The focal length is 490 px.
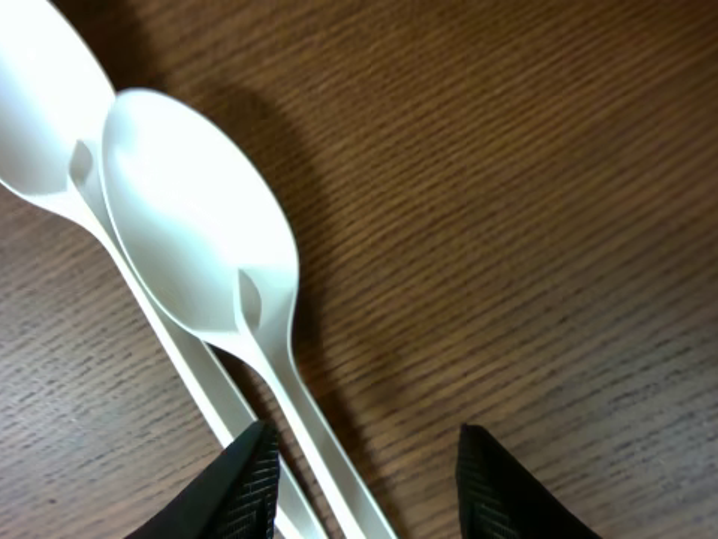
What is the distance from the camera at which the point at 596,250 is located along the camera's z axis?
11.6cm

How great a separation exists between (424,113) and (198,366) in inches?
3.26

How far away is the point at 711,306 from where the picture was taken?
0.115 meters

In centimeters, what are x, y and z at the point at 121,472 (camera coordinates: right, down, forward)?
(-6.2, 5.3, 12.7)

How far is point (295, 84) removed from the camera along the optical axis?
119 millimetres

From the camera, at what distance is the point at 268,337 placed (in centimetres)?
11.5

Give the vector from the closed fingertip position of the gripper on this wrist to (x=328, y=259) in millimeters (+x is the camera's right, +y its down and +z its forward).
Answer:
(-9, -37, 25)

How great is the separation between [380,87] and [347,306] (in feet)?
0.177

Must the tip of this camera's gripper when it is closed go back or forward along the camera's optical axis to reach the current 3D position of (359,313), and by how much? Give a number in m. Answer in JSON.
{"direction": "forward", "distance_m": 0.026}

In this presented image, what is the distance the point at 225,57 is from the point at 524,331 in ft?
0.327

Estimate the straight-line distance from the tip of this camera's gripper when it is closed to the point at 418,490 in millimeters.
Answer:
37

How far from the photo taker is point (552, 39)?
0.114m

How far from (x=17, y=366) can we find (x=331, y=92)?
0.353ft

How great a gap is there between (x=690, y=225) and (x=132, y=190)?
13.2cm

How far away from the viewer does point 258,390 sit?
123mm

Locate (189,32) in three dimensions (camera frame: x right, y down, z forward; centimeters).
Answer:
(-4.2, -5.9, 12.0)

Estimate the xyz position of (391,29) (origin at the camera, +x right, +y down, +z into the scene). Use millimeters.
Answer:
(8, -58, 116)

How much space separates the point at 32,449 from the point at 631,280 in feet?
0.521

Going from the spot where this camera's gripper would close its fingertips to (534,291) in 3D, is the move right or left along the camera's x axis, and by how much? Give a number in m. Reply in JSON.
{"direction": "right", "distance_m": 0.042}

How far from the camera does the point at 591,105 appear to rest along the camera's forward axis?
0.114m

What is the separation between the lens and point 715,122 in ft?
0.369

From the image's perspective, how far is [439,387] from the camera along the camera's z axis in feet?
0.394
